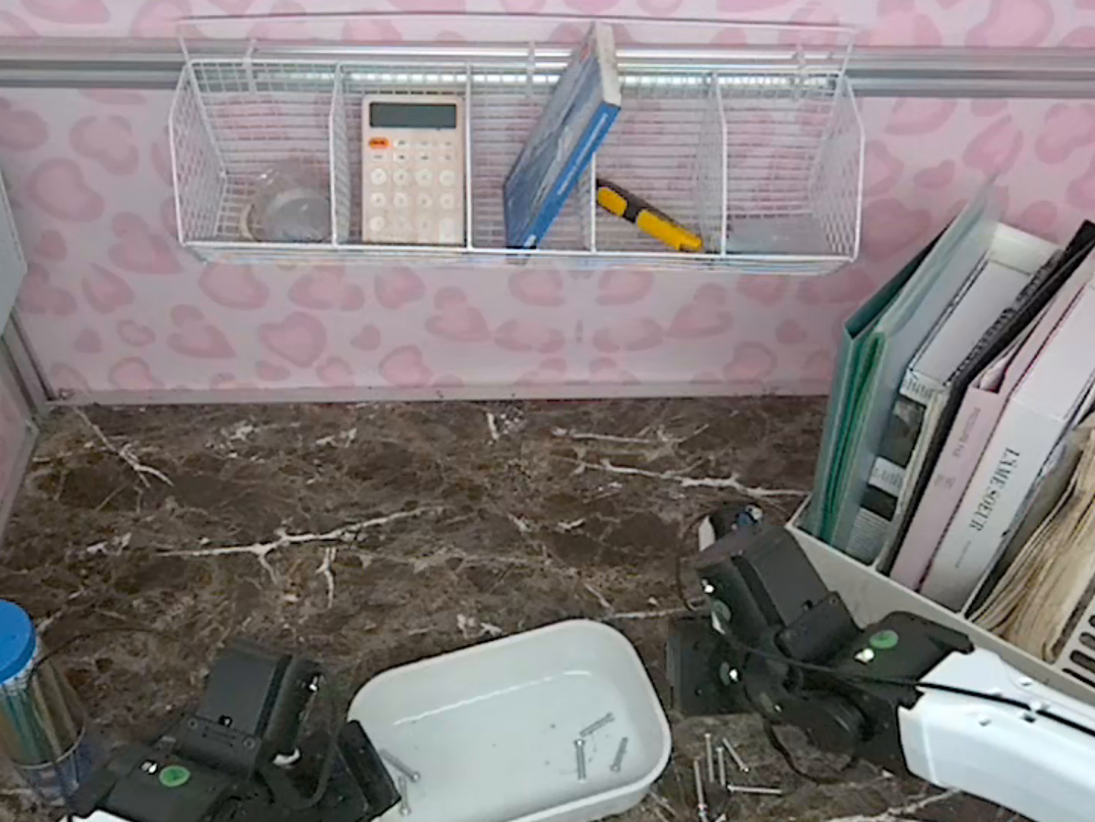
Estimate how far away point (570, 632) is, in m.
0.960
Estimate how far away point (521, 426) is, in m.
1.211
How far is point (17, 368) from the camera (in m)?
1.214
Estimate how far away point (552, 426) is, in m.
1.211
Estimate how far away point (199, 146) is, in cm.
101.9
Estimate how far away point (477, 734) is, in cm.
98.4
